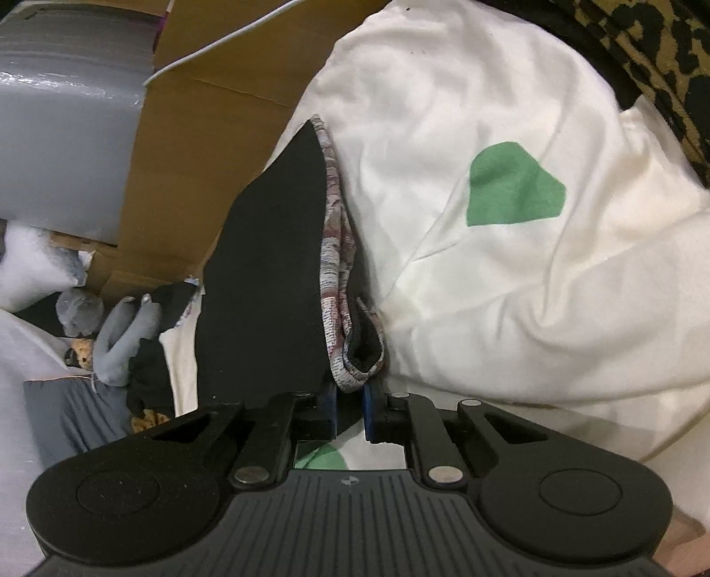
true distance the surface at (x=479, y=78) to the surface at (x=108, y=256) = 0.91 m.
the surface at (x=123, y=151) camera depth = 0.47 m.
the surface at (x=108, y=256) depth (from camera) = 0.70 m.
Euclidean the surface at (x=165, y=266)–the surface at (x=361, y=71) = 0.73 m.
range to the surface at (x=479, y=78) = 0.15 m.
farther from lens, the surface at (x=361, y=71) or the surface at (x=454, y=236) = The surface at (x=361, y=71).
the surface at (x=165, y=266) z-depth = 0.77 m.
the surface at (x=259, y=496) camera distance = 0.05 m.
